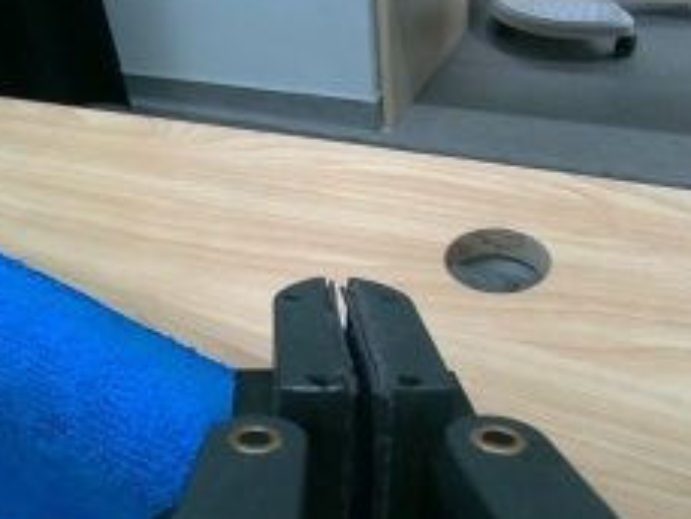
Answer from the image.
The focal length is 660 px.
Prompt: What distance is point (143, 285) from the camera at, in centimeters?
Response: Approx. 33.5 cm.

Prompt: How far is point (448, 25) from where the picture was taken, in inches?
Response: Approx. 72.0 in.

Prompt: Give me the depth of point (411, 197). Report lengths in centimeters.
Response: Approx. 37.7 cm.

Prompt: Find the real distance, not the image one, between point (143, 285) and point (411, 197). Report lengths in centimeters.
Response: Approx. 15.6 cm.

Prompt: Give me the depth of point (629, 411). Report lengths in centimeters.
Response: Approx. 25.6 cm.

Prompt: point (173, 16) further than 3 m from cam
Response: No.

